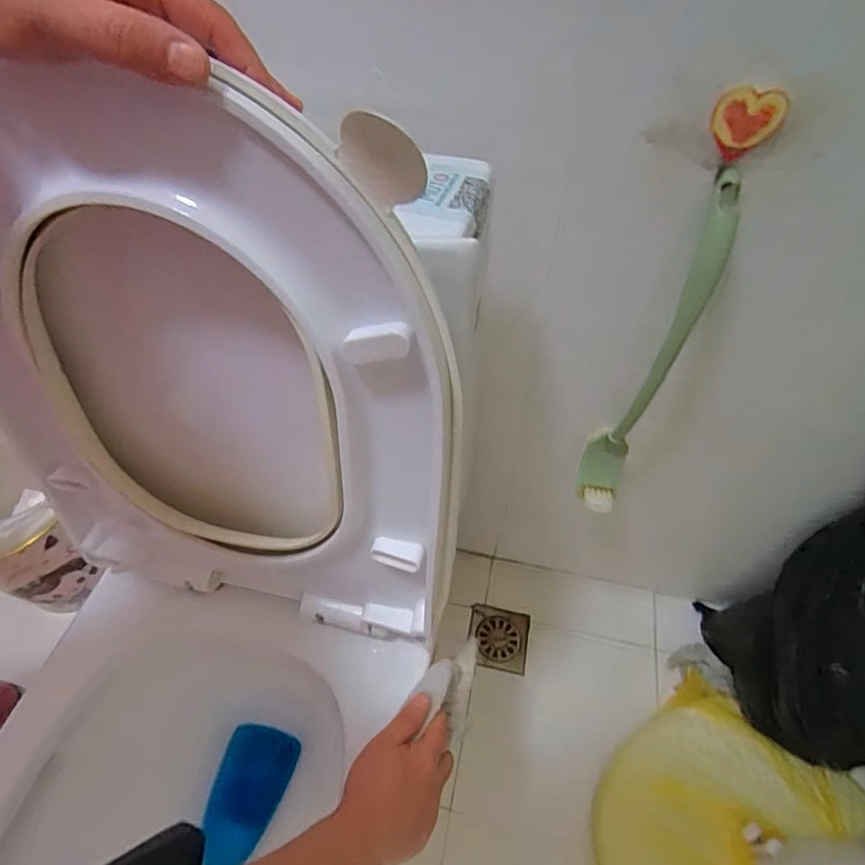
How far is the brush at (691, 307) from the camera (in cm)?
51.3
